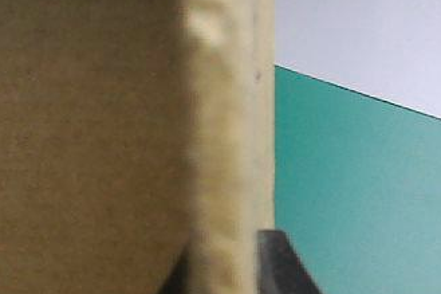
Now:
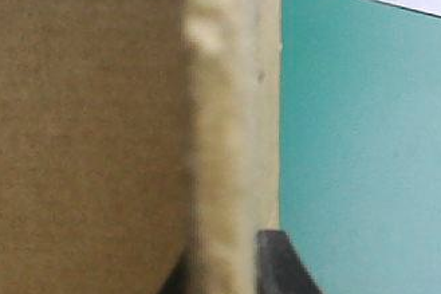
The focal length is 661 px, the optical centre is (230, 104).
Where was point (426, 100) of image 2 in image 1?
[331, 142]
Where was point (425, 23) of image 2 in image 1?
[338, 94]
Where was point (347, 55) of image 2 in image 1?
[284, 110]
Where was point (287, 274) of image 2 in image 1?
on the gripper
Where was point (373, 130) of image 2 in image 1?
[293, 158]
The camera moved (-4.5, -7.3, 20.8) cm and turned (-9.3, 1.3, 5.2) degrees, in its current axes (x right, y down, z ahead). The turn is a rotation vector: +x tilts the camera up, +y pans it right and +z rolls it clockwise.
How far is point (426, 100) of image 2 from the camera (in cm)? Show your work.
In image 1: (331, 142)
Lens distortion: small
Corrected for the turn = (331, 142) rotated by (9.3, -1.3, -5.2) degrees = (314, 26)
Disparity in x = 314 - 426 = -112 px
Pixels from centre = 314 - 230 = 84 px
Depth = (focal length · move right - pixels from centre · move ahead) / disparity = (661 · (-4.5) - 84 · 20.8) / (-112) = (-2974.5 - 1747.2) / (-112) = -4721.7 / (-112) = 42.2 cm
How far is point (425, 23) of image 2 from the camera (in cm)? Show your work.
In image 1: (338, 94)
Lens distortion: small
Corrected for the turn = (338, 94) rotated by (9.3, -1.3, -5.2) degrees = (318, -23)
Disparity in x = 318 - 425 = -107 px
Pixels from centre = 318 - 230 = 88 px
Depth = (focal length · move right - pixels from centre · move ahead) / disparity = (661 · (-4.5) - 88 · 20.8) / (-107) = (-2974.5 - 1830.4) / (-107) = -4804.9 / (-107) = 44.9 cm
